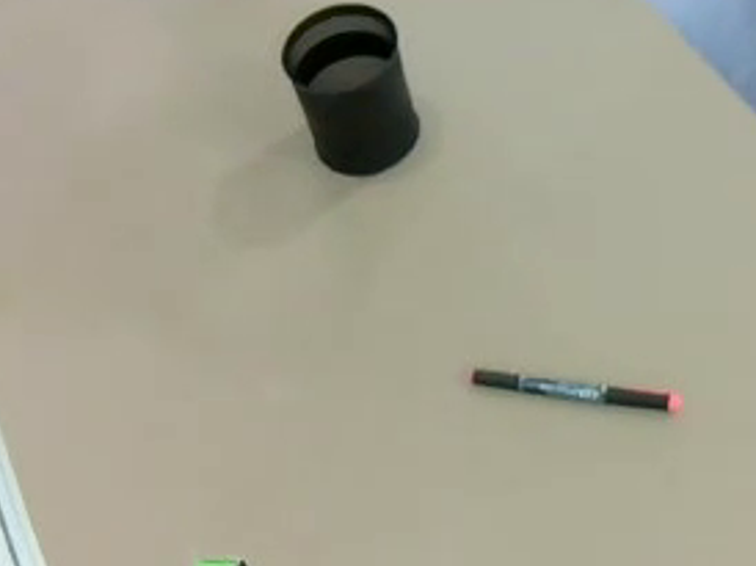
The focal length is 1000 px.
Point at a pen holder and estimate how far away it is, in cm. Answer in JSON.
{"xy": [337, 59], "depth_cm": 71.1}
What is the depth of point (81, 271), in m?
0.715
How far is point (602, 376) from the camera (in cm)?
63.9
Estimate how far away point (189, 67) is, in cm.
80.5
